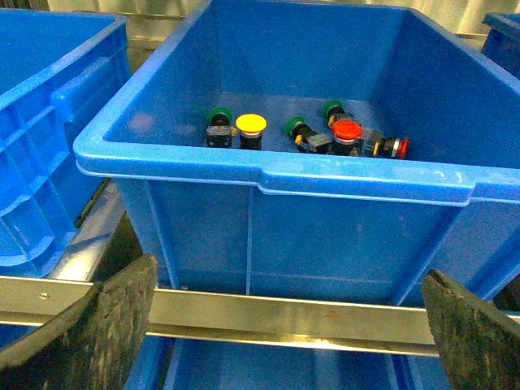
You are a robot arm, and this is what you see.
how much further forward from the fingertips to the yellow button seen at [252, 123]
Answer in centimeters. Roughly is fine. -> ~35 cm
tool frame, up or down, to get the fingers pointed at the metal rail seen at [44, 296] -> down
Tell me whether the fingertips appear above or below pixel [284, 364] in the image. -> above
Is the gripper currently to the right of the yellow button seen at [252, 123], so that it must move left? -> yes
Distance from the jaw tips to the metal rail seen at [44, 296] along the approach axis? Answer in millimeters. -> ~123 mm
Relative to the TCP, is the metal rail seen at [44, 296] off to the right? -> no
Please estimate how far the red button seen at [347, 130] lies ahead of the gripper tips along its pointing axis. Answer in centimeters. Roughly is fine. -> ~35 cm
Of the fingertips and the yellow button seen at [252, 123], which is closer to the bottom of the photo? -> the fingertips
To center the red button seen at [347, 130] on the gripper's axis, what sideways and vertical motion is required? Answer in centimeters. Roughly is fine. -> 11 cm to the right; 7 cm down
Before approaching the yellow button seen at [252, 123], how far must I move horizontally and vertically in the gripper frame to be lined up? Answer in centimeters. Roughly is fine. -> 2 cm to the left; 6 cm down
